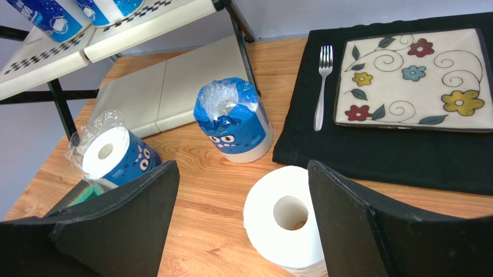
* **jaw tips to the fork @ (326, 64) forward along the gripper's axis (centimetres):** 35.2
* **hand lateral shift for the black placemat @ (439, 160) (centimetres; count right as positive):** 26.9
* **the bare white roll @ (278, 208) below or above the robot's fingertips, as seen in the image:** below
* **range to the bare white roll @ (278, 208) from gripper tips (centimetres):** 15.6
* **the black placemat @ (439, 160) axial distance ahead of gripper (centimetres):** 10.9
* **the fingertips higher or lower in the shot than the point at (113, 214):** higher
